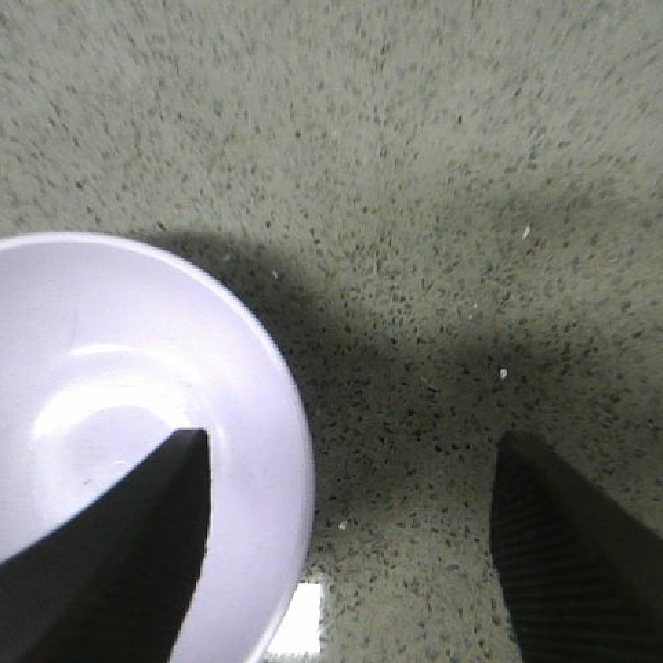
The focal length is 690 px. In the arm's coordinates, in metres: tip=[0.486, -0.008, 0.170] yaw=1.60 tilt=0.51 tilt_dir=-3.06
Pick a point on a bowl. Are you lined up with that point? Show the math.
Bowl: pixel (61, 341)
Going straight down, the gripper lands at: (359, 446)
Error right in the picture: about -0.094 m
Error up in the picture: about 0.032 m
Picture right, in the arm's axes = (cos(yaw), sin(yaw)) = (cos(1.60), sin(1.60)) = (-0.029, 1.000)
Picture up, in the arm's axes = (-sin(yaw), cos(yaw)) = (-1.000, -0.029)
Move = error right * picture right + error up * picture up = -0.094 * (-0.029, 1.000) + 0.032 * (-1.000, -0.029) = (-0.029, -0.095) m
New position = tip + move = (0.486, -0.008) + (-0.029, -0.095) = (0.457, -0.103) m
Distance to move = sqrt((-0.029)^2 + (-0.095)^2) = 0.099 m
Lined up (within 0.02 m)? 0.099 >= 0.02, so no
